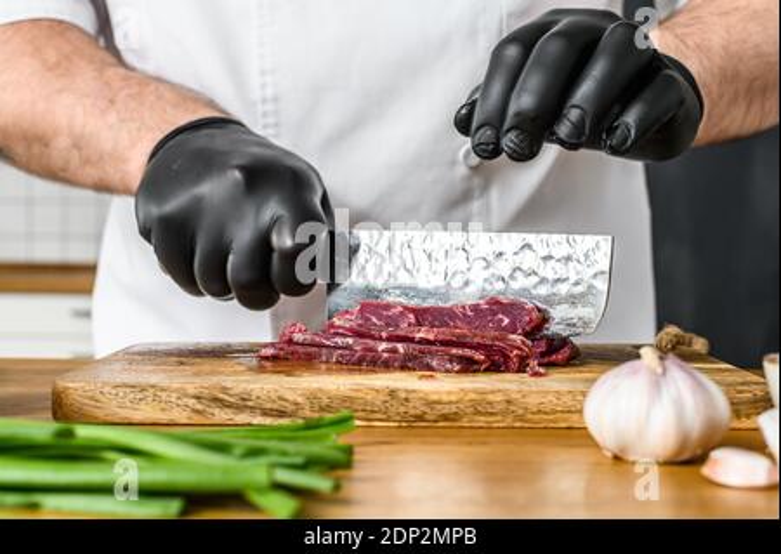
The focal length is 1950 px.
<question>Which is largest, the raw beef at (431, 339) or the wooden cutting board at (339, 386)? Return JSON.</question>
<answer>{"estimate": "wooden cutting board"}</answer>
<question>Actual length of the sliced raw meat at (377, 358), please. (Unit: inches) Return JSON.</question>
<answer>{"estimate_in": 5.3}</answer>
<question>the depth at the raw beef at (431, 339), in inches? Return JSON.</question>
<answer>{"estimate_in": 46.1}</answer>
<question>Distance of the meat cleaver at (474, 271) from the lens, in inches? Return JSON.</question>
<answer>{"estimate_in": 48.3}</answer>
